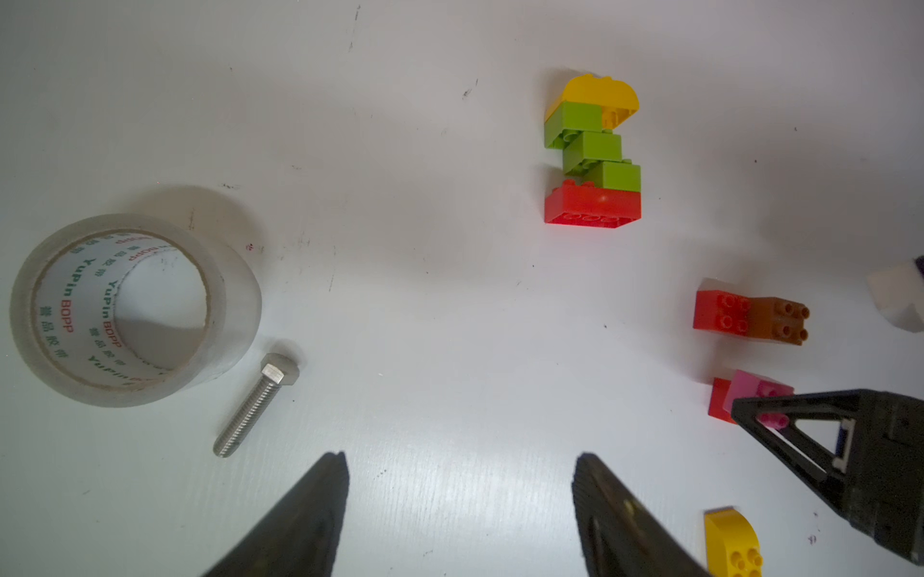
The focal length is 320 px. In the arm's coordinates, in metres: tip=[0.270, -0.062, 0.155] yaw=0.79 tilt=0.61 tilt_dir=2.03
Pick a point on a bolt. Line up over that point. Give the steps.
Bolt: pixel (280, 369)
Going straight down, the gripper lands at: (417, 381)
Gap right in the picture ≈ -0.087 m
Gap up in the picture ≈ 0.012 m
Picture right, in the arm's axes = (cos(yaw), sin(yaw)) = (cos(0.79), sin(0.79)) = (0.704, 0.710)
Picture up, in the arm's axes = (-sin(yaw), cos(yaw)) = (-0.710, 0.704)
Move = gap right × picture right + gap up × picture up = -0.087 × (0.704, 0.710) + 0.012 × (-0.710, 0.704) = (-0.070, -0.053) m
Target = tip + move = (0.270, -0.062) + (-0.070, -0.053) = (0.200, -0.115) m
Distance to move = √((-0.070)² + (-0.053)²) = 0.088 m
Lined up to begin with (within 0.02 m)? 0.088 ≥ 0.02, so no
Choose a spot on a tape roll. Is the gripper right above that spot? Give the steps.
Tape roll: pixel (107, 257)
Going straight down, the gripper lands at: (417, 381)
Gap right in the picture ≈ -0.181 m
Gap up in the picture ≈ 0.076 m
Picture right, in the arm's axes = (cos(yaw), sin(yaw)) = (cos(0.79), sin(0.79)) = (0.704, 0.710)
Picture up, in the arm's axes = (-sin(yaw), cos(yaw)) = (-0.710, 0.704)
Move = gap right × picture right + gap up × picture up = -0.181 × (0.704, 0.710) + 0.076 × (-0.710, 0.704) = (-0.181, -0.075) m
Target = tip + move = (0.270, -0.062) + (-0.181, -0.075) = (0.089, -0.137) m
Distance to move = √((-0.181)² + (-0.075)²) = 0.196 m
Lined up (within 0.02 m)? 0.196 ≥ 0.02, so no
